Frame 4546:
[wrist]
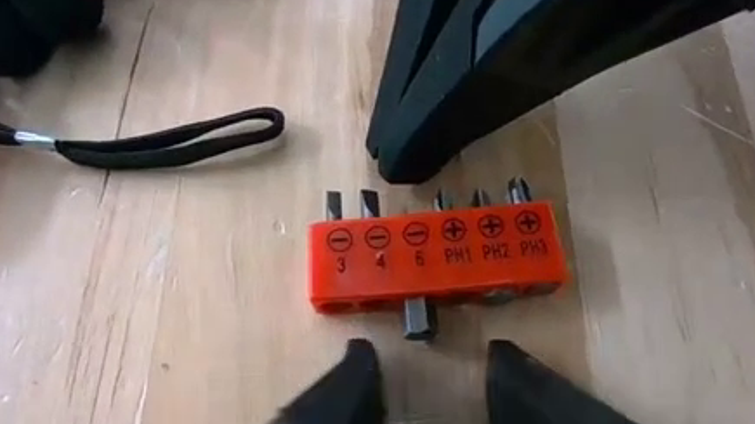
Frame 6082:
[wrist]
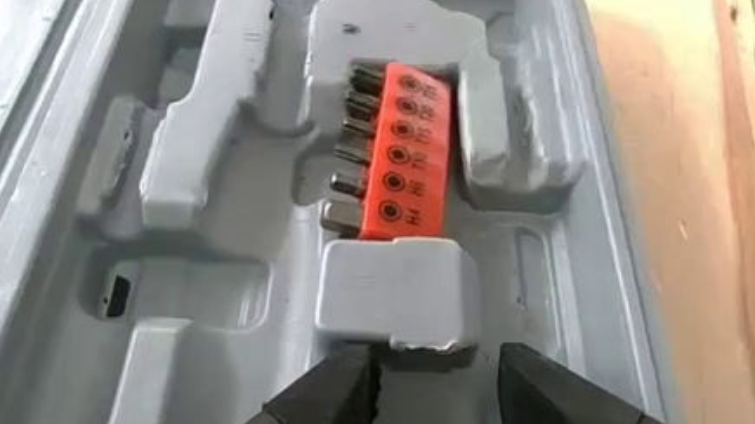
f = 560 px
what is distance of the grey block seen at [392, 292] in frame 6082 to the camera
About 4.5 inches.

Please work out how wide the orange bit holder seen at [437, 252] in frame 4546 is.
About 0.7 inches.

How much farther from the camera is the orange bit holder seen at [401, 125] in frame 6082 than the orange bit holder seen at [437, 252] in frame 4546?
0.9 inches.

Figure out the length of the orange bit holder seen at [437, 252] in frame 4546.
About 1.9 inches.

